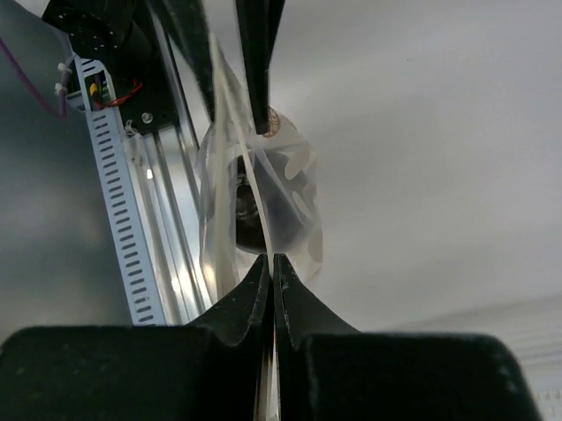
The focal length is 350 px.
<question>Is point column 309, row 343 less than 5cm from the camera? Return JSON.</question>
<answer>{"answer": true}</answer>
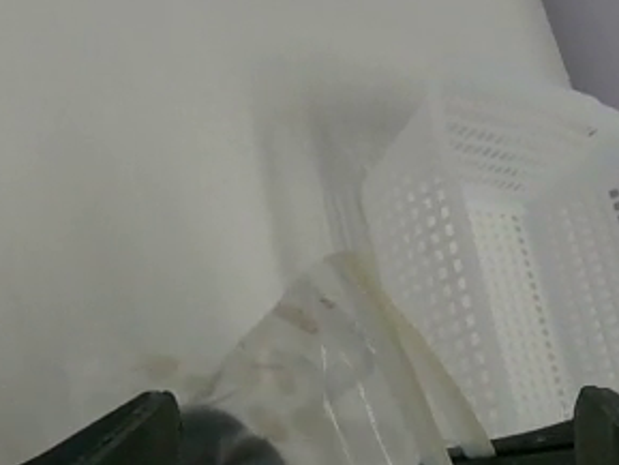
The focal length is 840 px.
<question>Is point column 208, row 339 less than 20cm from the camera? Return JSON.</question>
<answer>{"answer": false}</answer>
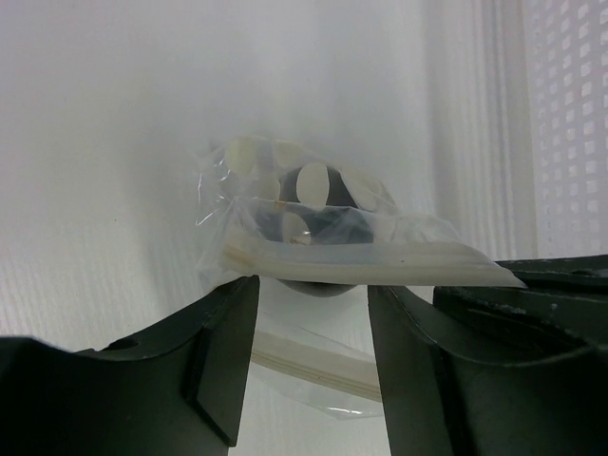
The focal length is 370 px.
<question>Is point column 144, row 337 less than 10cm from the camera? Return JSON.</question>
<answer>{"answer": true}</answer>
